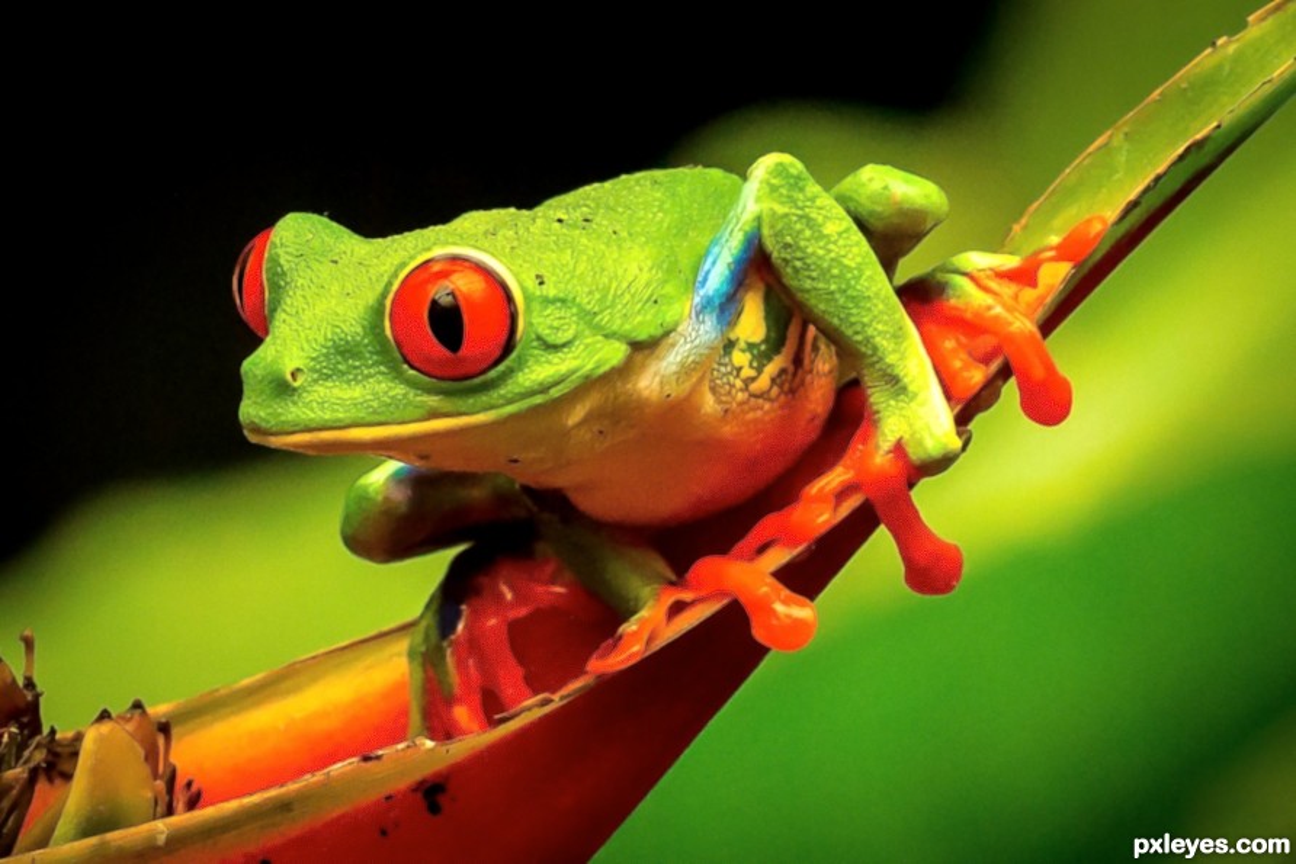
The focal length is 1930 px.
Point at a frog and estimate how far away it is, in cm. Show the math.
Location: (635, 375)
Edges: (240, 410), (1042, 352)
Span in pixels = √((1042 - 240)² + (410 - 352)²) = 804 px
Real span ≈ 5.3 cm
Depth = focal length · real span / span in pixels = 1930 · 5.3 / 804 = 12.7 cm
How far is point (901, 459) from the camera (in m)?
0.126
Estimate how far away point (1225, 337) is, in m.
0.155
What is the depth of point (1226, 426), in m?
0.153
